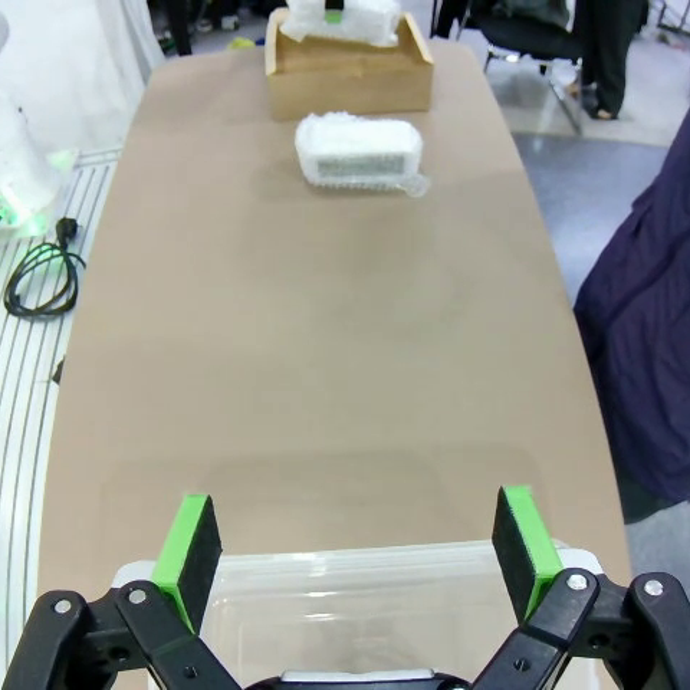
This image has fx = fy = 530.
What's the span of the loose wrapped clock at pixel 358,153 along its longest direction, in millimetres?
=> ~155 millimetres
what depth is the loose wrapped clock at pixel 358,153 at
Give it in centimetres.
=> ~60.1 centimetres
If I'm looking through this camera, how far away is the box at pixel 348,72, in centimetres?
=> ~67.4 centimetres
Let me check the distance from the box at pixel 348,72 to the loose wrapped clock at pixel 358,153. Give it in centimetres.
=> ~17.6 centimetres
